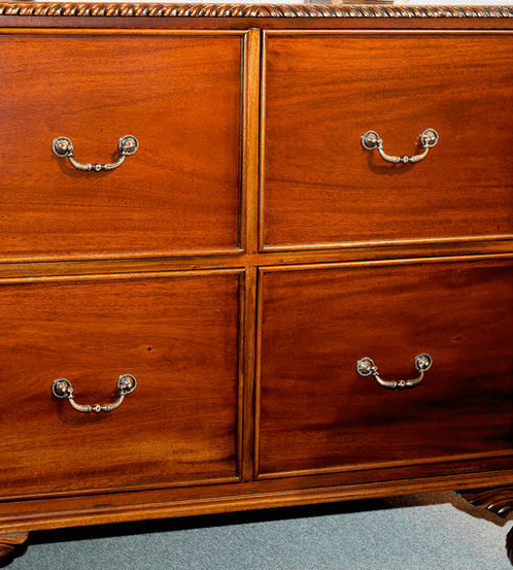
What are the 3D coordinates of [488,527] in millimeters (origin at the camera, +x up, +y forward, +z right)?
(-418, 2077, 401)

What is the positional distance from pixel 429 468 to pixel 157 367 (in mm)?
469

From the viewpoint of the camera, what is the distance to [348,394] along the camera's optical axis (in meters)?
1.76

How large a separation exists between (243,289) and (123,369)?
0.20 meters

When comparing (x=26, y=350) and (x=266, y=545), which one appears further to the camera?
(x=266, y=545)

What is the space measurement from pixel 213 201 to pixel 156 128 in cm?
13

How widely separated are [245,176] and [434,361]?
42cm

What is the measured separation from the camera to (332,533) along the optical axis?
203 centimetres

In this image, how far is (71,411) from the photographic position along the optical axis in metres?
1.64

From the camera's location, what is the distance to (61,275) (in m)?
1.59

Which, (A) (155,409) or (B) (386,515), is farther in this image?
(B) (386,515)

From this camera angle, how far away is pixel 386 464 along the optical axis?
1808mm

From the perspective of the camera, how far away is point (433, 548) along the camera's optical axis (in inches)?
77.9

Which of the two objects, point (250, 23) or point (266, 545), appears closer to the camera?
point (250, 23)

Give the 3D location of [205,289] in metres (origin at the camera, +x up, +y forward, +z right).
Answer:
(-0.01, 1.67, -0.07)

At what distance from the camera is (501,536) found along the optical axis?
2.04 meters

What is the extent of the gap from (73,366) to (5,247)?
0.19m

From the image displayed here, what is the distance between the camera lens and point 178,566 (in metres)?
1.89

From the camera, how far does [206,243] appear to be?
1.65m

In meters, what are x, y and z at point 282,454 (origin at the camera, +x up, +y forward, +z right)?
(-0.25, 1.75, 0.04)

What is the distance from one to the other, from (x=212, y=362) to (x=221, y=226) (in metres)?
0.20
